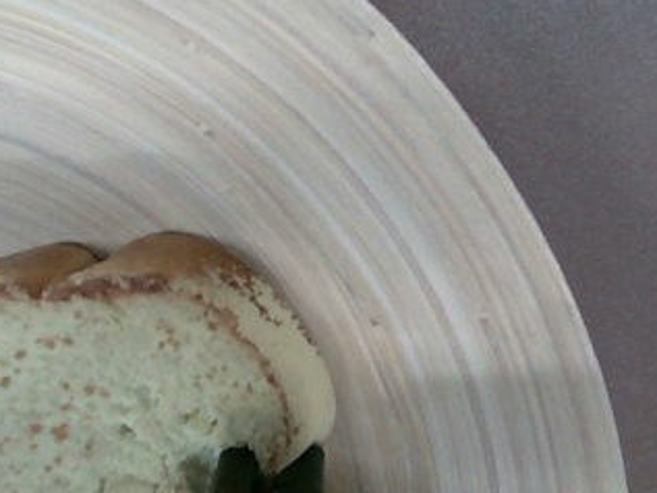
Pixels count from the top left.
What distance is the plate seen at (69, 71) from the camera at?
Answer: 15.3 cm or so.
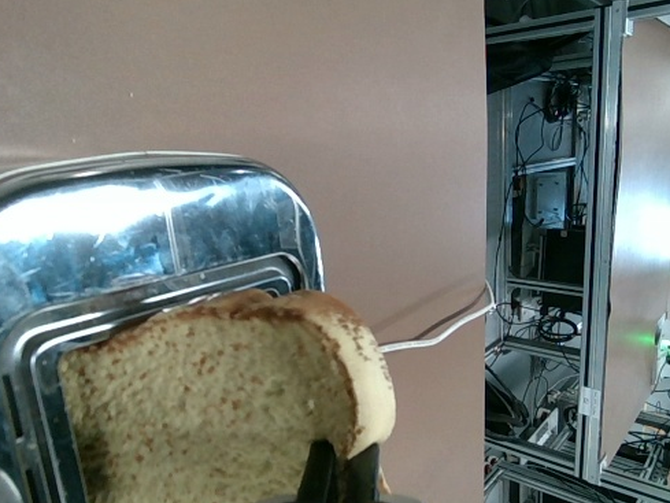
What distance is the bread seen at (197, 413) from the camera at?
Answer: 16.4 cm or so.
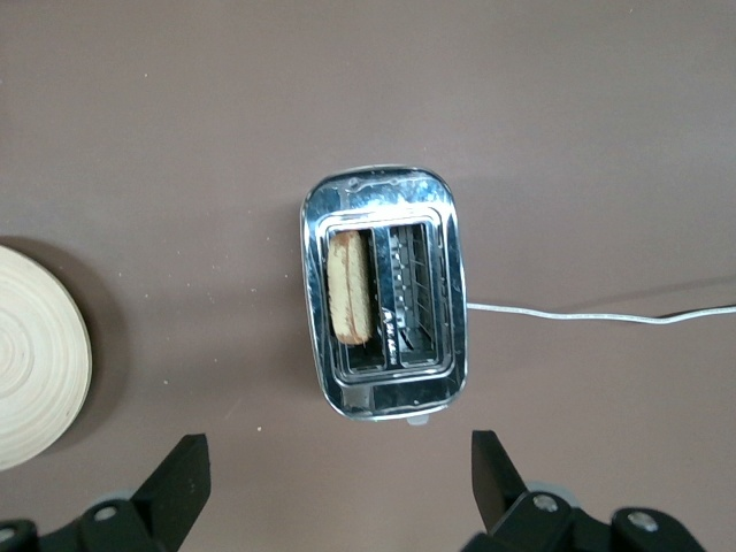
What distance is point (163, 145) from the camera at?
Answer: 57.4 cm or so.
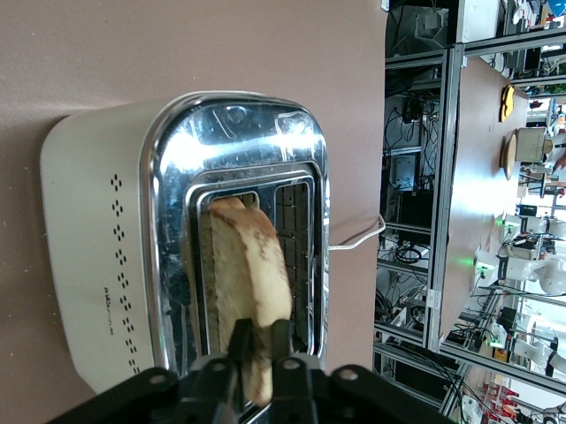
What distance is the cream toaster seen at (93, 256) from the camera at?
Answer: 20.4 cm or so.
